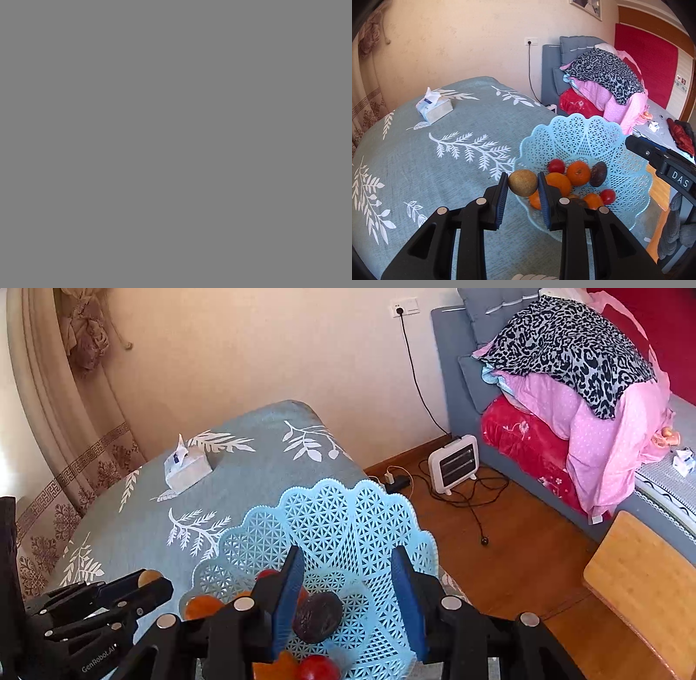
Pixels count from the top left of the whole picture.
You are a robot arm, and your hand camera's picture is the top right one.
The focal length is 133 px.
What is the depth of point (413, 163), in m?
0.227
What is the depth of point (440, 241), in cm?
4.1
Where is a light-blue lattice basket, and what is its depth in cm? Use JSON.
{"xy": [586, 137], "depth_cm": 23.6}
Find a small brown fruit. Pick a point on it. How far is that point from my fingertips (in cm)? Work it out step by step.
Where the fingertips would meet: at (522, 177), depth ≈ 13.1 cm
Small brown fruit: at (523, 182), depth ≈ 11.1 cm
Forward = object depth - fingertip depth = 11.1 - 13.1 = -2.0 cm
Right of the fingertips ≈ 0.1 cm
Down from the fingertips ≈ 0.0 cm
Total distance = sqrt(forward^2 + right^2 + down^2) = sqrt((-2.0)^2 + 0.1^2 + 0.0^2) = 2.0 cm
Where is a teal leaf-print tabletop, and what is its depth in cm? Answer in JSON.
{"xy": [438, 163], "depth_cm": 23.1}
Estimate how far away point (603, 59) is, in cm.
103.5
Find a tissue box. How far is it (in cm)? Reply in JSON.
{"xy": [435, 105], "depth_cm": 31.3}
